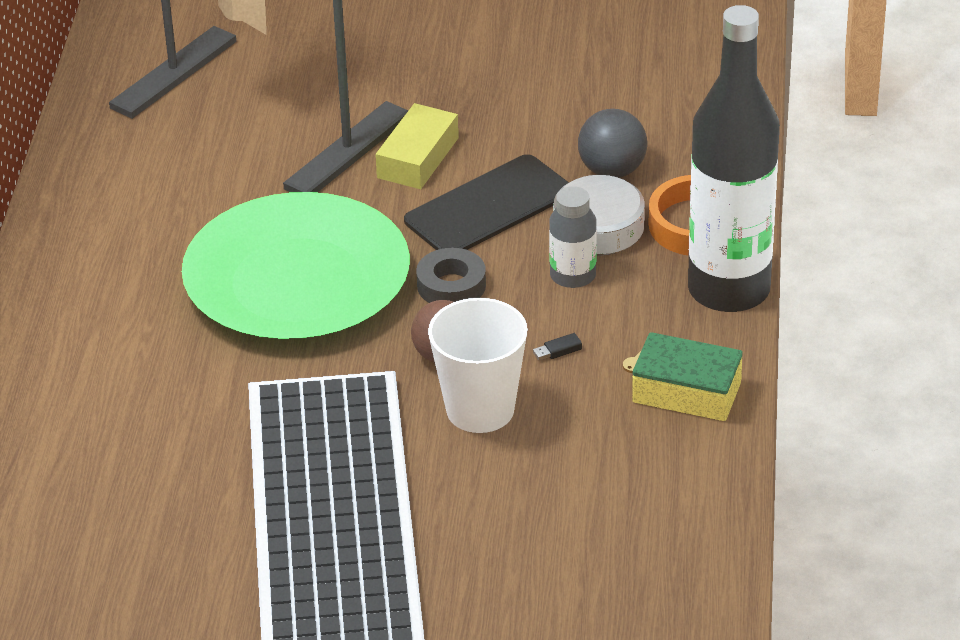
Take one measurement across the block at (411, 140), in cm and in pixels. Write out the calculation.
Physical span ≈ 5.4 cm
Endpoints: (395, 129), (440, 162)
Apparent span = √((440 − 395)² + (162 − 129)²) = 56 px
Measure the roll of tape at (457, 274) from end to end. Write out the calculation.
Physical span ≈ 6.2 cm
Endpoints: (417, 276), (485, 273)
Apparent span = √((485 − 417)² + (276 − 273)²) = 68 px
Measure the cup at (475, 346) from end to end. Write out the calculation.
Physical span ≈ 11.5 cm
Endpoints: (462, 428), (483, 298)
Apparent span = √((483 − 462)² + (428 − 298)²) = 132 px
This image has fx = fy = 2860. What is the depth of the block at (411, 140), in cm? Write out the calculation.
Distance = focal length × physical span ÷ apparent span = 2860 × 5.4 ÷ 56 = 275.8 cm
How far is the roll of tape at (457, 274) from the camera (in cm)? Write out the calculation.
Distance = focal length × physical span ÷ apparent span = 2860 × 6.2 ÷ 68 = 260.8 cm
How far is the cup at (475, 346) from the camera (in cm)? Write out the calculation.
Distance = focal length × physical span ÷ apparent span = 2860 × 11.5 ÷ 132 = 249.2 cm
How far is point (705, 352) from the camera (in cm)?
250.6
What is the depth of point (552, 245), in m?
2.616
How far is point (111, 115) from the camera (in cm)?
285.1
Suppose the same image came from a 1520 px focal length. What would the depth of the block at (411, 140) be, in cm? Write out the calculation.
Distance = focal length × physical span ÷ apparent span = 1520 × 5.4 ÷ 56 = 146.6 cm
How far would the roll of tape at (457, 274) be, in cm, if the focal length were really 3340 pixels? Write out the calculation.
Distance = focal length × physical span ÷ apparent span = 3340 × 6.2 ÷ 68 = 304.5 cm
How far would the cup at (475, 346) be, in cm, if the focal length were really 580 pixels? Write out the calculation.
Distance = focal length × physical span ÷ apparent span = 580 × 11.5 ÷ 132 = 50.5 cm
